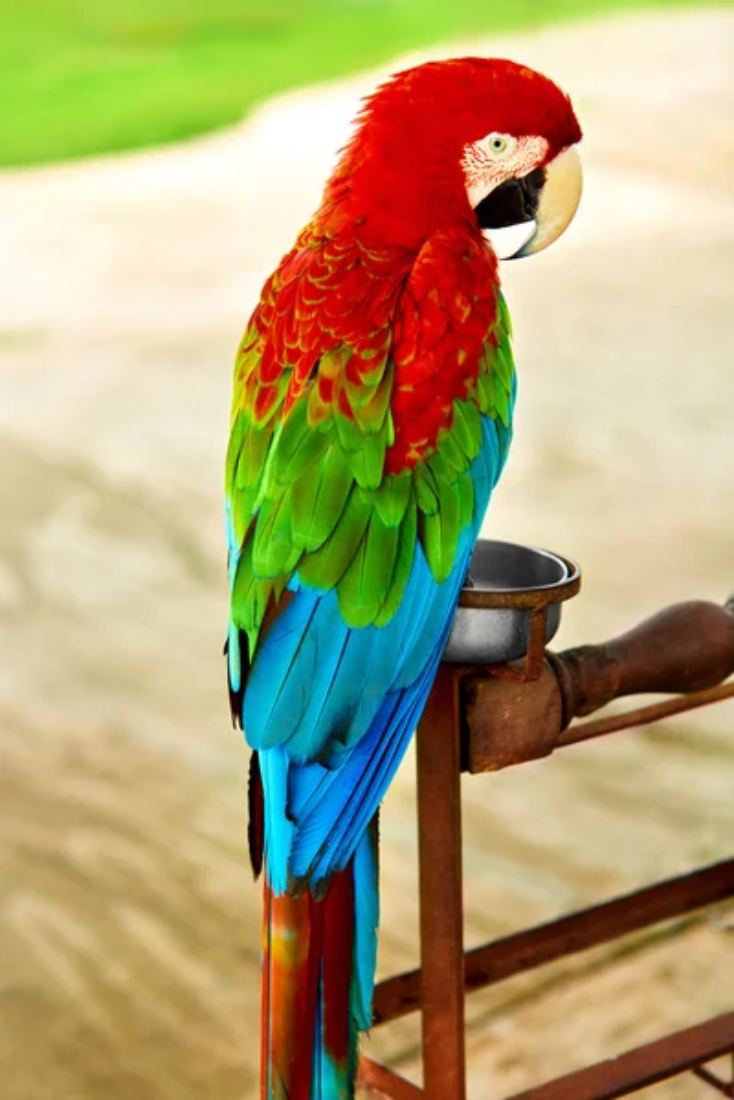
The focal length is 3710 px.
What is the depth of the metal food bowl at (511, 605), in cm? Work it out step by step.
Edges: (526, 546), (491, 666)
True span ≈ 7.4 cm
Span in pixels = √((526 − 491)² + (666 − 546)²) = 125 px
Distance from the camera = focal length × true span / span in pixels = 3710 × 7.4 / 125 = 219.6 cm
